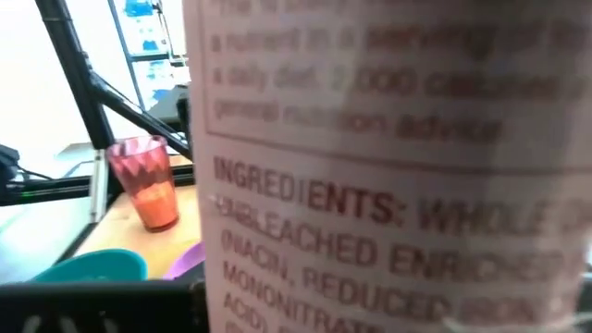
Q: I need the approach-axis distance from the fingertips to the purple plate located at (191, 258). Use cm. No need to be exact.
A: roughly 27 cm
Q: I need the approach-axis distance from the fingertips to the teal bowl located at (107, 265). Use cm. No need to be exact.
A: roughly 23 cm
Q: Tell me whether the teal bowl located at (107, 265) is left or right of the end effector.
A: left
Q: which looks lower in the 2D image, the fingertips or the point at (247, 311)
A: the point at (247, 311)
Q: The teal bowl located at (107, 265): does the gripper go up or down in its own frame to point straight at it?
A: down
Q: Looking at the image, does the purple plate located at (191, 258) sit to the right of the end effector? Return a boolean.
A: false
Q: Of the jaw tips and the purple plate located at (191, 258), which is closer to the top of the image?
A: the jaw tips
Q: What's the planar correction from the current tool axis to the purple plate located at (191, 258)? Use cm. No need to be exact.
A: left 17 cm, down 22 cm
